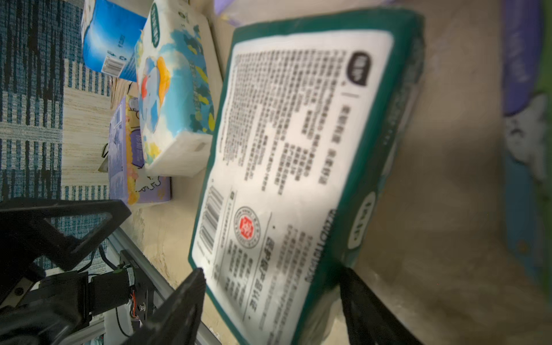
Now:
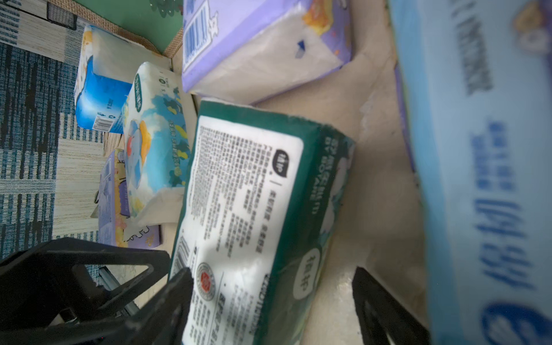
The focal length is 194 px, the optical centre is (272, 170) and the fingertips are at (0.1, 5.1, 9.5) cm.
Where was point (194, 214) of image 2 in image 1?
[228, 159]
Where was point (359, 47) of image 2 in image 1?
out of view
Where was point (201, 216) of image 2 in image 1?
[239, 157]
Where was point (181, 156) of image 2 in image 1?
[202, 101]
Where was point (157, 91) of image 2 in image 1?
[176, 26]
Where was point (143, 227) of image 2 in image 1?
[155, 180]
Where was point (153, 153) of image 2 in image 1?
[173, 93]
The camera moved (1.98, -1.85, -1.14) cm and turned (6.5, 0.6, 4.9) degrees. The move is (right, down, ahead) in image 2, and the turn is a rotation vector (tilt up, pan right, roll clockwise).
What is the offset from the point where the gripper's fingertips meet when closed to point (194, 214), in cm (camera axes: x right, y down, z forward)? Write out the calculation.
Same point in image 1: (228, 159)
Lens distortion: small, but non-square pixels can throw off triangulation
Estimated depth ≈ 11.3 cm
Right of the camera ≈ -4.5 cm
Down from the camera ≈ 2.4 cm
From the fingertips = (right, down, depth) - fingertips = (-4.5, 2.4, 11.3) - (0.1, 5.1, 9.5) = (-4.6, -2.7, 1.8) cm
If I closed now, would that point be between the fingertips? no
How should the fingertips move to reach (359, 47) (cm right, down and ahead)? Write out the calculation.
Same point in image 1: out of view, so can't triangulate
Estimated depth ≈ 11.1 cm
Right of the camera ≈ 5.0 cm
Down from the camera ≈ -6.6 cm
From the fingertips = (right, down, depth) - fingertips = (5.0, -6.6, 11.1) - (0.1, 5.1, 9.5) = (4.9, -11.7, 1.6) cm
If I closed now, would that point be between the fingertips? no
